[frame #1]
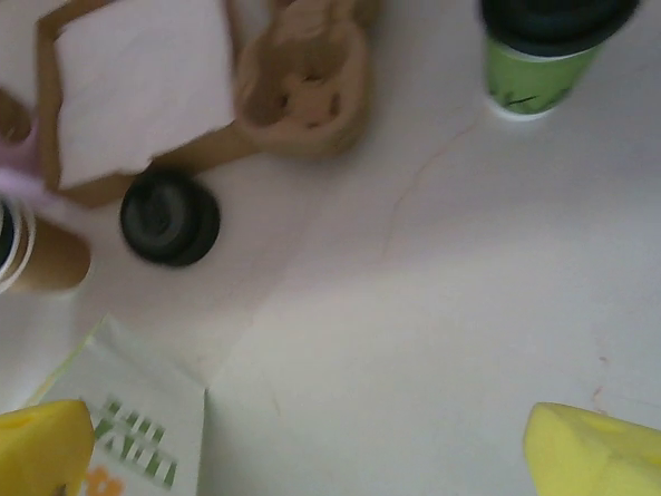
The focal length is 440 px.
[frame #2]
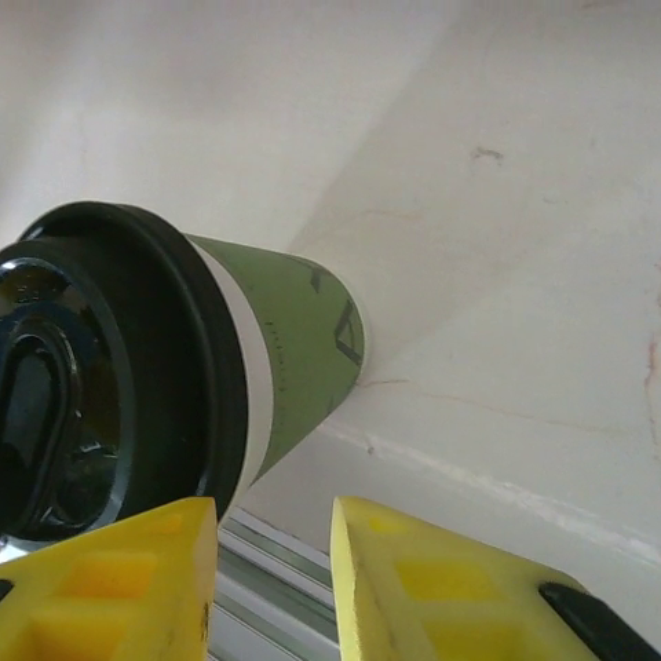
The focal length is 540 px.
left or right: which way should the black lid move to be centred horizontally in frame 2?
Right.

